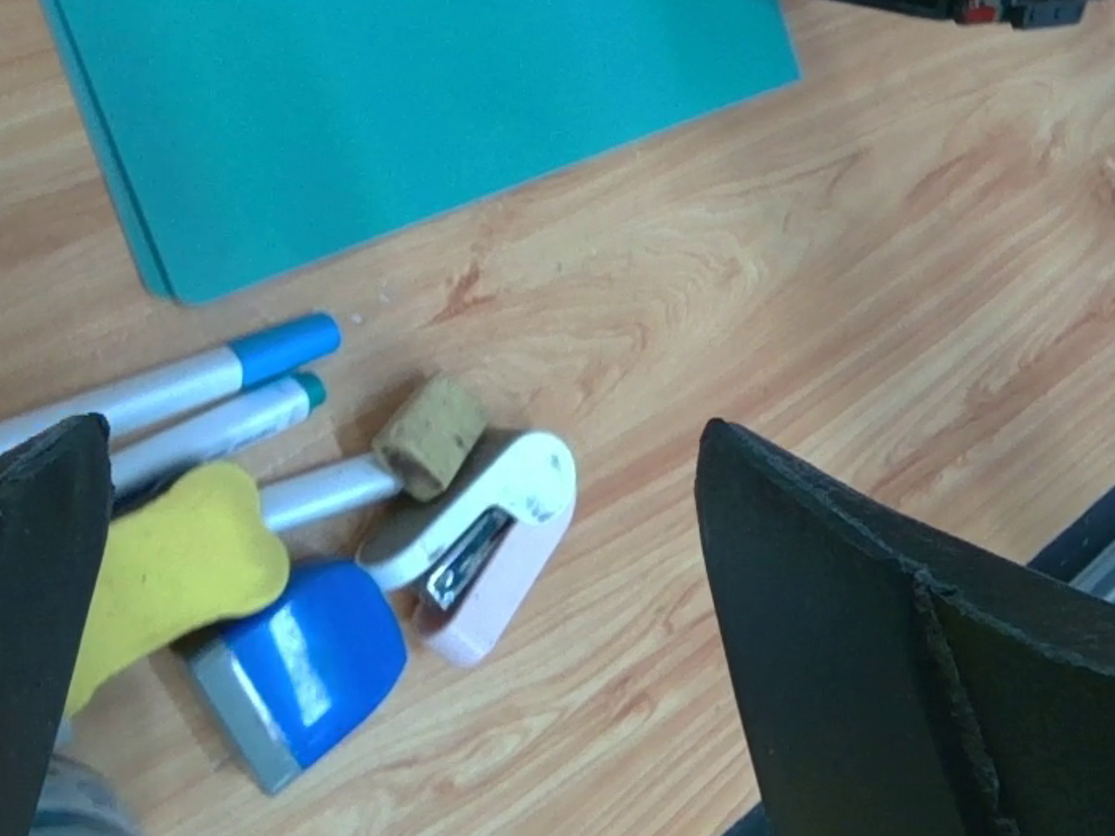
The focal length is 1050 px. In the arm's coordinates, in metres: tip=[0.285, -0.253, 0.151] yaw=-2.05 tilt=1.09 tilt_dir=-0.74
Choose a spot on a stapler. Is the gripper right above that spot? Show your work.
Stapler: pixel (480, 546)
Going straight down, the gripper lands at: (176, 457)
Gap right in the picture ≈ 0.084 m
Gap up in the picture ≈ -0.024 m
Picture right, in the arm's axes = (cos(yaw), sin(yaw)) = (cos(-2.05), sin(-2.05)) = (-0.461, -0.887)
Picture up, in the arm's axes = (-sin(yaw), cos(yaw)) = (0.887, -0.461)
Move = gap right * picture right + gap up * picture up = 0.084 * (-0.461, -0.887) + (-0.024) * (0.887, -0.461) = (-0.060, -0.063) m
Goal = tip + move = (0.285, -0.253) + (-0.060, -0.063) = (0.225, -0.316) m
Distance to move = sqrt((-0.060)^2 + (-0.063)^2) = 0.087 m
Lined up (within 0.02 m)? 0.087 >= 0.02, so no
